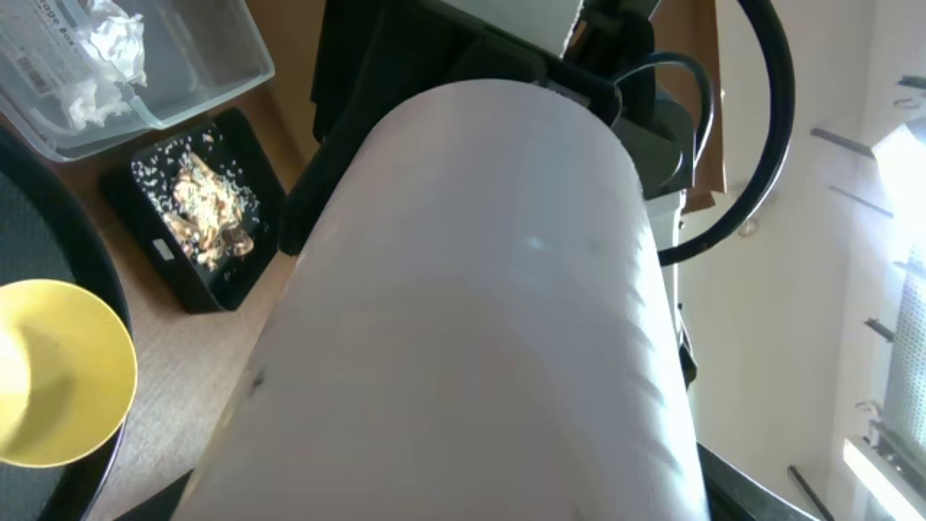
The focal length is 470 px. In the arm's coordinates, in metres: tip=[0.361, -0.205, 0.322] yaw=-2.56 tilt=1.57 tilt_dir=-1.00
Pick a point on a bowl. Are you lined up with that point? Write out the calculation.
Bowl: pixel (68, 368)
Going straight down, the gripper lands: left of the image
Gap right in the image ≈ 0.049 m
Gap up in the image ≈ 0.204 m
Image right, in the arm's axes = (cos(yaw), sin(yaw)) = (cos(-2.56), sin(-2.56)) = (-0.836, -0.549)
Image up, in the arm's axes = (-sin(yaw), cos(yaw)) = (0.549, -0.836)
Move = gap right * image right + gap up * image up = 0.049 * (-0.836, -0.549) + 0.204 * (0.549, -0.836) = (0.071, -0.197) m
New position = tip + move = (0.361, -0.205) + (0.071, -0.197) = (0.432, -0.402) m
Length of the move = sqrt(0.071^2 + (-0.197)^2) = 0.209 m
Lined up (within 0.02 m)? 0.209 >= 0.02, so no
